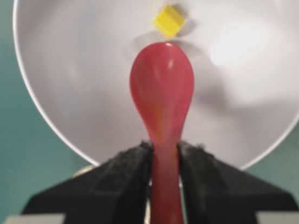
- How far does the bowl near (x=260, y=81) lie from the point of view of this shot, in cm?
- 21.4 cm.
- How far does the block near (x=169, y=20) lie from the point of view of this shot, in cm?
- 22.1 cm.
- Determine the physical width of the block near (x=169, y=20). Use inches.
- 0.6 in.
